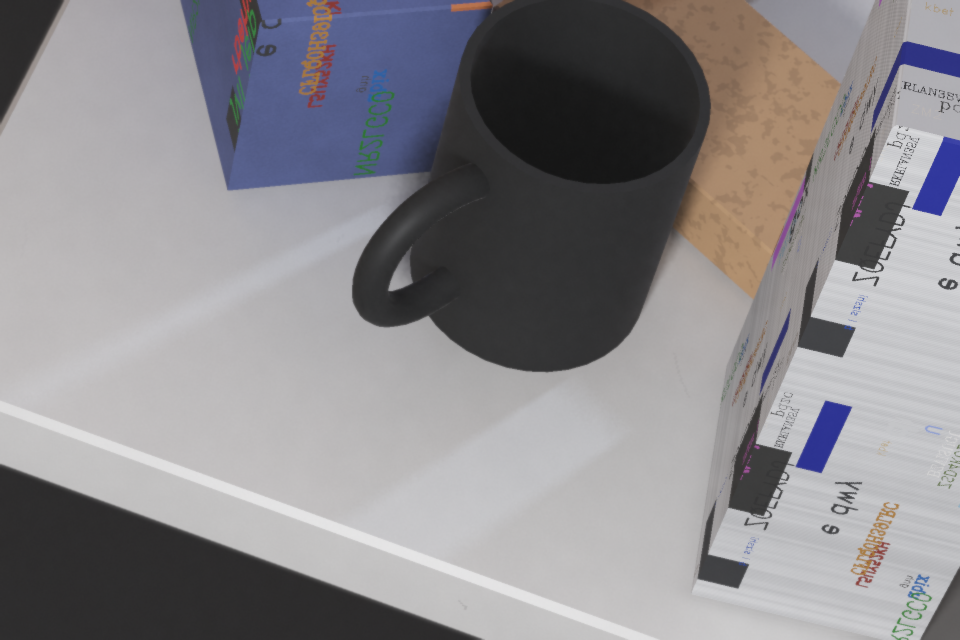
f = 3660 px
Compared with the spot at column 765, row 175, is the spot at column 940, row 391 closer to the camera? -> yes
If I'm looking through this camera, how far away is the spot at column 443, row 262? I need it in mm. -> The spot at column 443, row 262 sits about 1006 mm away.
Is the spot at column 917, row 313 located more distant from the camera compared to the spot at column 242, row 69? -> no
